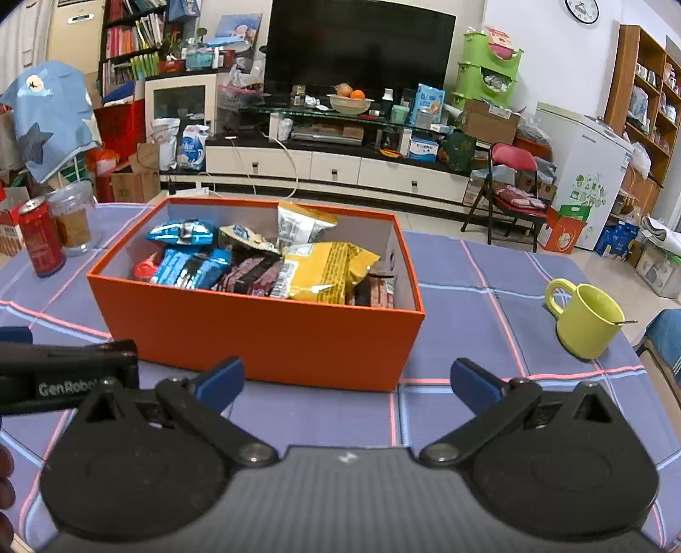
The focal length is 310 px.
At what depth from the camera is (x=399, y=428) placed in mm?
253

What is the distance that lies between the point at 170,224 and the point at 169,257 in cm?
3.9

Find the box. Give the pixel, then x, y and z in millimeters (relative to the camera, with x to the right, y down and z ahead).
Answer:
(272, 335), at (-59, 40, 232)

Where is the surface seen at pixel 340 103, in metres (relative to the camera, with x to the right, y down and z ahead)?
(-0.052, -0.883, 1.392)

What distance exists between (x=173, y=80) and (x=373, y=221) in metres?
1.684

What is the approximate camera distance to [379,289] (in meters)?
0.298

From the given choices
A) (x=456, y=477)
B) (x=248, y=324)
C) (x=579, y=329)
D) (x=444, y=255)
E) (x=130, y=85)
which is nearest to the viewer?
(x=456, y=477)

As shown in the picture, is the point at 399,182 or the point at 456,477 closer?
the point at 456,477

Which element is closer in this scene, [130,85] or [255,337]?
[255,337]

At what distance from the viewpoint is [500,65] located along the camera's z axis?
4.513ft

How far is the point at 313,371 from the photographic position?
0.260 metres

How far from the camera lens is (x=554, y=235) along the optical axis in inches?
59.41

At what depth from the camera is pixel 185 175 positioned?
1470 mm

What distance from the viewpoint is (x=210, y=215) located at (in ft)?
1.135

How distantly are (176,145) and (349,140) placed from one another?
0.959 m

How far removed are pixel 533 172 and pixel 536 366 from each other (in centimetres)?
144.0

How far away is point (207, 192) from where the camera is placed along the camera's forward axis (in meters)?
1.479

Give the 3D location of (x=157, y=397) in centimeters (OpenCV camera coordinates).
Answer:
(-5.5, 3.3, 7.4)
